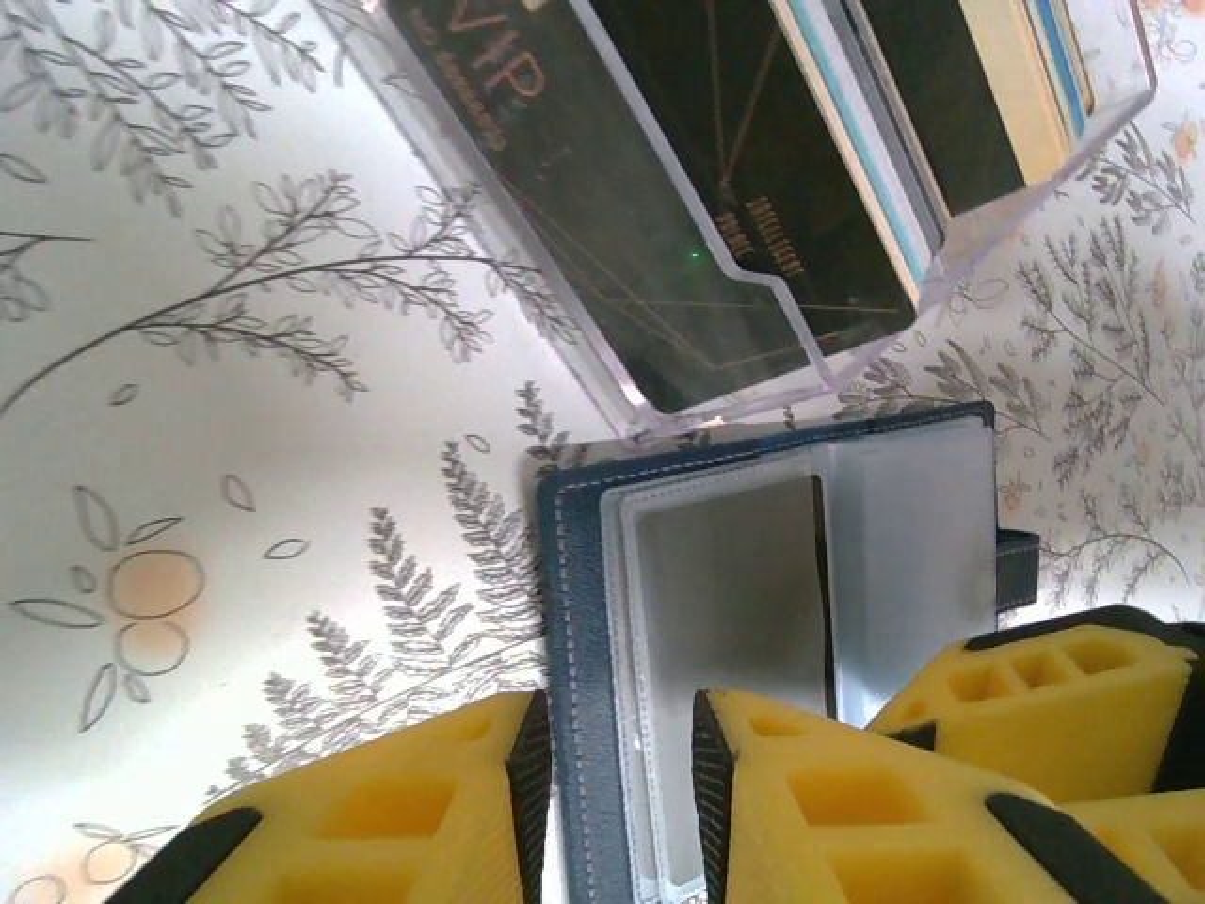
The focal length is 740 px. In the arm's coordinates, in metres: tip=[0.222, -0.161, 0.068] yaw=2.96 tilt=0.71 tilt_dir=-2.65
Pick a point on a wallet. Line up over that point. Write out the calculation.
Wallet: at (797, 565)
Where the gripper would land: (455, 624)
Offset right in the image: about 0.083 m
Offset up in the image: about 0.003 m
Image right, in the arm's axes = (cos(yaw), sin(yaw)) = (cos(2.96), sin(2.96)) = (-0.984, 0.181)
Image up, in the arm's axes = (-sin(yaw), cos(yaw)) = (-0.181, -0.984)
Move = offset right * image right + offset up * image up = 0.083 * (-0.984, 0.181) + 0.003 * (-0.181, -0.984) = (-0.082, 0.012) m
Goal = tip + move = (0.222, -0.161) + (-0.082, 0.012) = (0.140, -0.149) m
Distance to move = sqrt((-0.082)^2 + 0.012^2) = 0.083 m
Already lined up (within 0.02 m)? 0.083 >= 0.02, so no
